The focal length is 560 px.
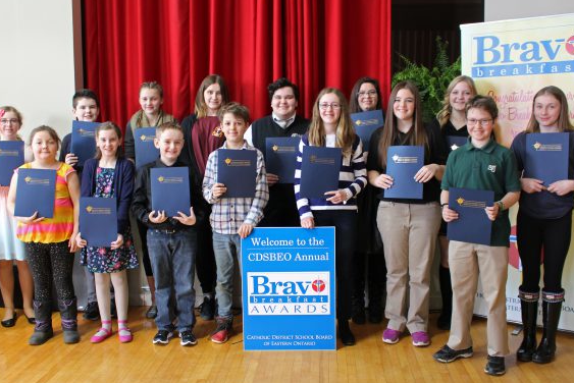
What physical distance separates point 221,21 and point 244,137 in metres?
1.06

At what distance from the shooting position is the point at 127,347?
320cm

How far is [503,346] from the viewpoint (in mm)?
2818

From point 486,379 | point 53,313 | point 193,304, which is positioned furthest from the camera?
point 53,313

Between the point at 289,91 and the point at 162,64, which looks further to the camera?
the point at 162,64

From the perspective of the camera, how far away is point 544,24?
10.8ft

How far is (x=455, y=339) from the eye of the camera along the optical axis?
9.76 feet

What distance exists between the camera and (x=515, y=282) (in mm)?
3520

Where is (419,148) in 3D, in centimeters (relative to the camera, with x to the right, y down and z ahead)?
(71, -23, 299)

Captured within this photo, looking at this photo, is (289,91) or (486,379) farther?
(289,91)

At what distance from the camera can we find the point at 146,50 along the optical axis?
4.09 meters

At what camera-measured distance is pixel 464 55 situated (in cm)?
354

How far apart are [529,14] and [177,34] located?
2.40 m

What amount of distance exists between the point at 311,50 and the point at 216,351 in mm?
2139

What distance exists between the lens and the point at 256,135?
3.46m

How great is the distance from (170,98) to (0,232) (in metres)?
1.48

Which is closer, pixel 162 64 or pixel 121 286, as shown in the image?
pixel 121 286

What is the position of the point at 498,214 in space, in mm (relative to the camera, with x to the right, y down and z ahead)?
(1036, 113, 2759)

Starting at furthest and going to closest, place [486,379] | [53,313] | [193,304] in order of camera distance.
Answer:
[53,313] → [193,304] → [486,379]

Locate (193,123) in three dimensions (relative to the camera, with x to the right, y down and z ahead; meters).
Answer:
(-0.61, -0.44, 3.62)

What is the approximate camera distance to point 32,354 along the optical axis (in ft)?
10.3

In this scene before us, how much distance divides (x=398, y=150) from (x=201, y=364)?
1.55 metres

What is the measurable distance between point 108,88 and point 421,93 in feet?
7.53
